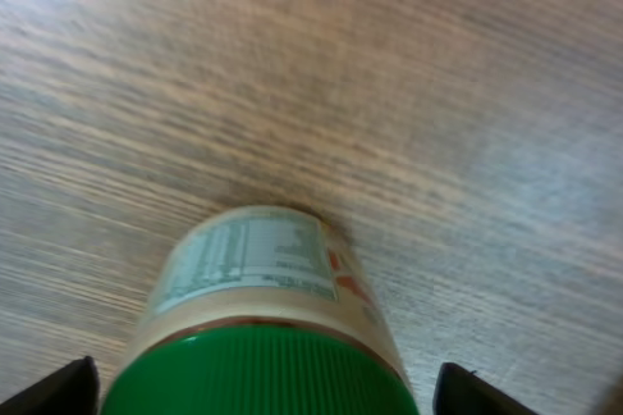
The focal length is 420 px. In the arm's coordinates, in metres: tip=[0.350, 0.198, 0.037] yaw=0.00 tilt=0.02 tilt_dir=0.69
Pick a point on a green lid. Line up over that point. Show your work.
Green lid: pixel (242, 392)
Going straight down, the gripper lands at: (264, 273)
Error right in the image ≈ -0.004 m
Error up in the image ≈ 0.025 m, after correcting for the viewing angle (in raw pixels, the point is below the landing spot)
Image right, in the arm's axes = (cos(yaw), sin(yaw)) = (cos(0.00), sin(0.00)) = (1.000, 0.000)
Image up, in the arm's axes = (-sin(yaw), cos(yaw)) = (0.000, 1.000)
Move = error right * image right + error up * image up = -0.004 * (1.000, 0.000) + 0.025 * (0.000, 1.000) = (-0.004, 0.025) m
New position = tip + move = (0.350, 0.198) + (-0.004, 0.025) = (0.346, 0.223) m
Distance to move = sqrt((-0.004)^2 + 0.025^2) = 0.025 m
Lined up before moving (within 0.02 m)? 0.025 >= 0.02, so no
